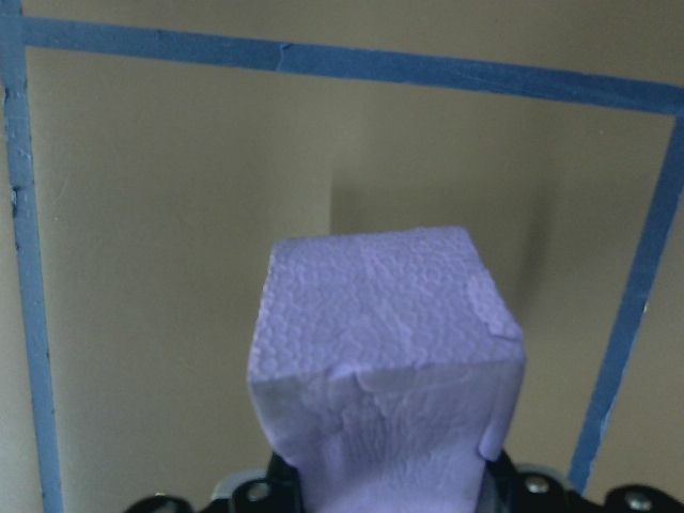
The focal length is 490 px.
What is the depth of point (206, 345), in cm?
20.6
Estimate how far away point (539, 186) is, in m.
0.177
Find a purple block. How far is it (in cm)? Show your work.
Pixel: (388, 357)
Edges: (249, 370), (523, 370)
Span in the image = 523 - 249 = 274 px
True span ≈ 5.9 cm
Distance from the camera = focal length · true span / span in the image = 490 · 5.9 / 274 = 10.6 cm
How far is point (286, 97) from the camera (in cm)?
17.3
